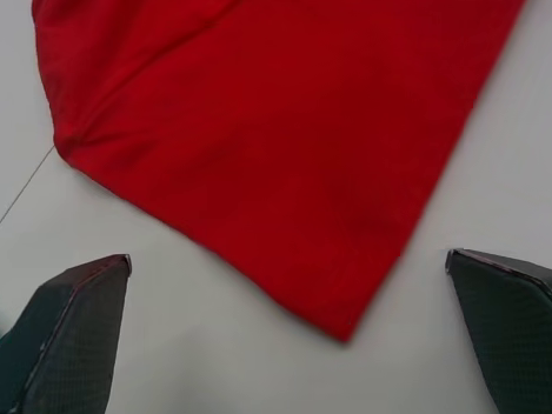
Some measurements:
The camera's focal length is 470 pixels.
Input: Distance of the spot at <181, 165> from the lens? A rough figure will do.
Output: 15 cm
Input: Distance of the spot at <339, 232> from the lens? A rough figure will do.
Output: 11 cm
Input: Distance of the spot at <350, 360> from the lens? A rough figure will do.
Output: 10 cm
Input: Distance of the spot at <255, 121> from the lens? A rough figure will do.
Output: 14 cm
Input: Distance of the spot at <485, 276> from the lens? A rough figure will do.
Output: 8 cm
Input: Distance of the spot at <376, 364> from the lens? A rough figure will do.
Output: 10 cm
